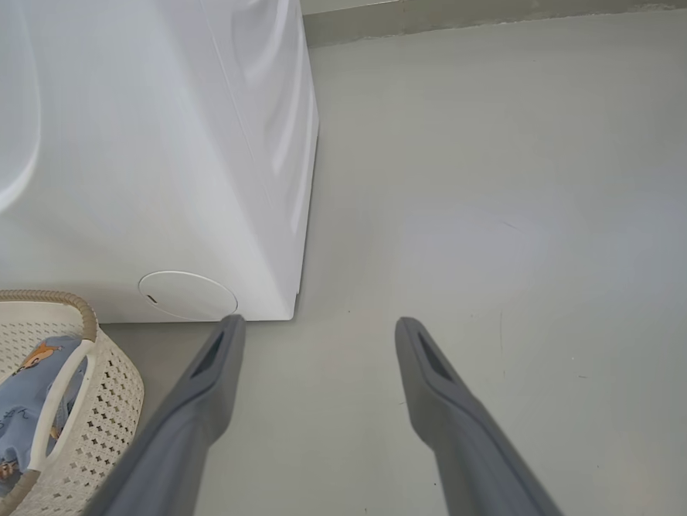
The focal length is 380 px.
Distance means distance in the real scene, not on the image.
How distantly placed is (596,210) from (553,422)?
283mm

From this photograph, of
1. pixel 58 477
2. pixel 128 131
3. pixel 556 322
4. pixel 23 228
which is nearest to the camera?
pixel 128 131

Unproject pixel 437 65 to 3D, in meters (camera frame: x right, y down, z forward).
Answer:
(0.180, -0.376, 0.775)

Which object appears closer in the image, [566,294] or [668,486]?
[668,486]

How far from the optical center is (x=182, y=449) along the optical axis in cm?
6.4

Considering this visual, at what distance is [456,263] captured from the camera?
1.593 ft

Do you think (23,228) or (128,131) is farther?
(23,228)

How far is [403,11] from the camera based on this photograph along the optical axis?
2.755ft

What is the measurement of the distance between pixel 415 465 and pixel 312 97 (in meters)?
0.53

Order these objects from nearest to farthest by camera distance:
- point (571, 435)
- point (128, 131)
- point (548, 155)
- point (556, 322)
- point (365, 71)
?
point (128, 131)
point (571, 435)
point (556, 322)
point (548, 155)
point (365, 71)

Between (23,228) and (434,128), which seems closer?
(23,228)

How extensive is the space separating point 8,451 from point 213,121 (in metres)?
0.32

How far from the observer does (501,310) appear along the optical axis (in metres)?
0.44

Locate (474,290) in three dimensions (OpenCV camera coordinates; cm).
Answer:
(14.8, 3.8, 45.9)

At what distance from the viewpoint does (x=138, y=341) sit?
46.0 cm

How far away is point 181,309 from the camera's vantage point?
421 millimetres

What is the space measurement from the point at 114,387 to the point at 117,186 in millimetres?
202

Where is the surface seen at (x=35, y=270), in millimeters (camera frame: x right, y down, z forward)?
(-316, 13, 363)

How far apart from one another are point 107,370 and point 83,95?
24.8 cm

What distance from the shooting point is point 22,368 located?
335 millimetres

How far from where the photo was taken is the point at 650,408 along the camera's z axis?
0.36 m

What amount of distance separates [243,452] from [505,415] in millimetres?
254

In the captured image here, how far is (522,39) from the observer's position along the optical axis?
0.80 metres
